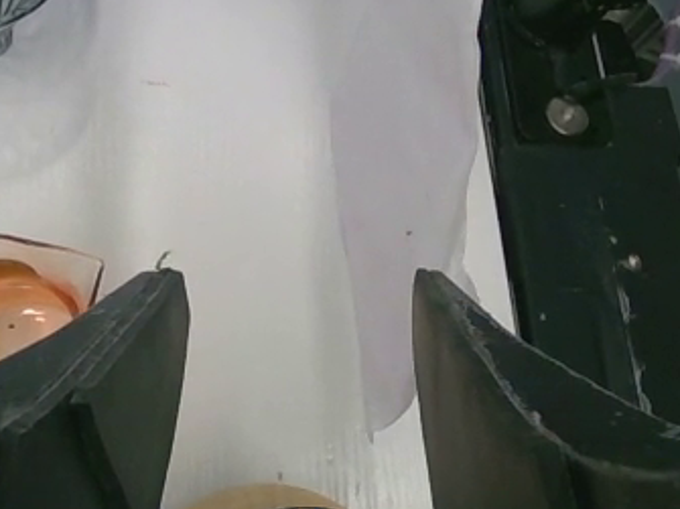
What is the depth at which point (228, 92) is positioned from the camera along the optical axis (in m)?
0.483

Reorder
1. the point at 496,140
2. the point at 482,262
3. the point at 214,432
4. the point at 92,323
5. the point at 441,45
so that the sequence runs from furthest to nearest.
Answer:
the point at 496,140 > the point at 482,262 > the point at 214,432 > the point at 441,45 > the point at 92,323

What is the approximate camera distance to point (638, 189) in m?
0.526

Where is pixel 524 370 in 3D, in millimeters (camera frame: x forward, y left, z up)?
(95, -22, -13)

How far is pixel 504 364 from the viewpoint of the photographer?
0.315 feet

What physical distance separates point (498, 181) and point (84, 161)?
0.837 ft

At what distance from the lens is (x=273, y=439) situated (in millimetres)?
423

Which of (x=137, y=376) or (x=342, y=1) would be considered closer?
(x=137, y=376)

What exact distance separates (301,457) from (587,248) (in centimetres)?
22.2

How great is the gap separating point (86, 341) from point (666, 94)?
544 millimetres

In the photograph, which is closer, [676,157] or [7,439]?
[7,439]

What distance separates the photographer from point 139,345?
11.0 centimetres

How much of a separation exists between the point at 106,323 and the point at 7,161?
1.212 feet

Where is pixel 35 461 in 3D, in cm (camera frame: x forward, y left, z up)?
(7.4, 2.8, -1.9)

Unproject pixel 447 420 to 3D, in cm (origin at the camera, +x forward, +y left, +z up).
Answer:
(10.4, -1.4, -2.1)

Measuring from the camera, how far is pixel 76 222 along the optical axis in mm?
436

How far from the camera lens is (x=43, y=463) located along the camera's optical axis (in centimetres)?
7.6

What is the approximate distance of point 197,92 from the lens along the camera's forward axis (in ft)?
1.569

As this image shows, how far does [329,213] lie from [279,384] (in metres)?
0.105

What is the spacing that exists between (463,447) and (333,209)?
38.5cm

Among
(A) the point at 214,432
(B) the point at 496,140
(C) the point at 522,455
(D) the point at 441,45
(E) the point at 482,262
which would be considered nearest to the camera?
(C) the point at 522,455

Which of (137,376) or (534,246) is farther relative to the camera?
(534,246)

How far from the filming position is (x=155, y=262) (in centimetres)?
43.9
